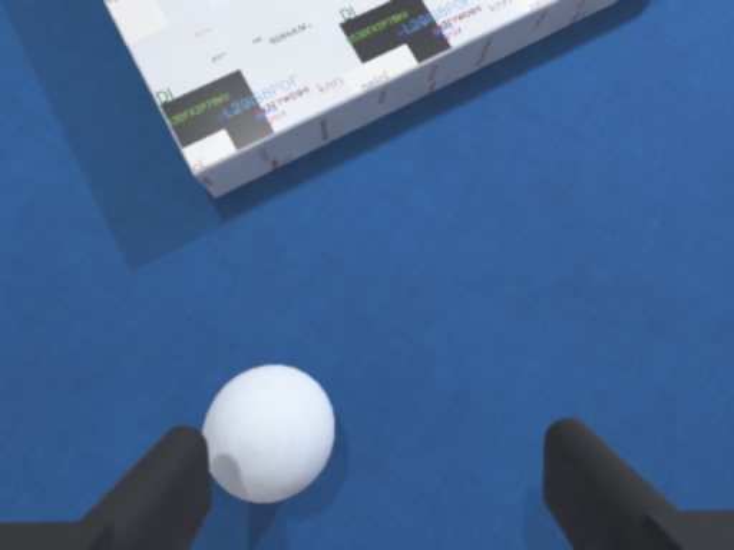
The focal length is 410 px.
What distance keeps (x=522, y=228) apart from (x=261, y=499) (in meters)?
0.132

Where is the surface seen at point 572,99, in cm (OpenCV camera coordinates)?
(8.7, -7.4, 17.4)

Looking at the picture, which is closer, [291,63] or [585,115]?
[291,63]

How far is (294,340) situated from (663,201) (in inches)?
6.25

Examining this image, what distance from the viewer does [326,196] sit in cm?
16.3

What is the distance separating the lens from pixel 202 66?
143 millimetres

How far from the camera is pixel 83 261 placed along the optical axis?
0.507ft

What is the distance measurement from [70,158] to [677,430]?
0.834ft

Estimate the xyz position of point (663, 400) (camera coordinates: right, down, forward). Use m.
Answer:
(0.112, 0.048, 0.156)

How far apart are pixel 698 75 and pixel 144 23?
0.225m

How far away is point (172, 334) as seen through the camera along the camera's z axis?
15.2 cm

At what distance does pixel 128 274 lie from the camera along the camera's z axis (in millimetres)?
155

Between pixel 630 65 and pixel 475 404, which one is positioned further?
pixel 630 65

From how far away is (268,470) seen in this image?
0.110 meters

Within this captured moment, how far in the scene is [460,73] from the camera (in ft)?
0.555

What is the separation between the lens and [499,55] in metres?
0.172

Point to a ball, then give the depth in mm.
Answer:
(268,433), 111 mm
